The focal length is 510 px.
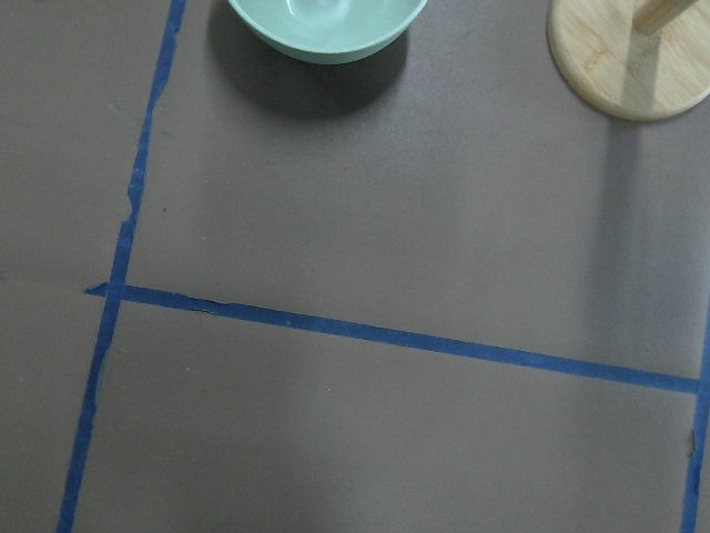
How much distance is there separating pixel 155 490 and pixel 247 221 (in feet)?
0.595

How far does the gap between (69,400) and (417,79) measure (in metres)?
0.311

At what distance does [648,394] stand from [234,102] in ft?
1.126

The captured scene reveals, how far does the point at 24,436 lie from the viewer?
322 mm

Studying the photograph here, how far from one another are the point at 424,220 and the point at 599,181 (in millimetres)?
126

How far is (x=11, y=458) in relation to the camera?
32.1 cm

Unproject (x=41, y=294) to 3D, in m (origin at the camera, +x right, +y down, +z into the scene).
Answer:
(-0.201, 0.019, 0.328)

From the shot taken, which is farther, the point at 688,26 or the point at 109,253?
the point at 688,26

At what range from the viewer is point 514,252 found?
1.147ft

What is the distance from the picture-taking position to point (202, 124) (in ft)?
1.117

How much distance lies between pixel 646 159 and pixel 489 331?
6.49 inches

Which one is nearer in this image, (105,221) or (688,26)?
(105,221)

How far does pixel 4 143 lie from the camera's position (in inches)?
13.05

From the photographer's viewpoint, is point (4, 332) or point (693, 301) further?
point (693, 301)

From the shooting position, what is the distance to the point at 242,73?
34.4cm

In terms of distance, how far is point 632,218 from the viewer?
0.356 metres

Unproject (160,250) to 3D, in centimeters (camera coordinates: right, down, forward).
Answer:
(-12.8, -0.9, 33.4)

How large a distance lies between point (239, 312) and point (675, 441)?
0.308 meters

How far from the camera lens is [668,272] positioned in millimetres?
356

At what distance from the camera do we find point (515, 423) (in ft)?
1.125

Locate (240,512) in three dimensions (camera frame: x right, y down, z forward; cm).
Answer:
(-7.4, 15.9, 32.8)
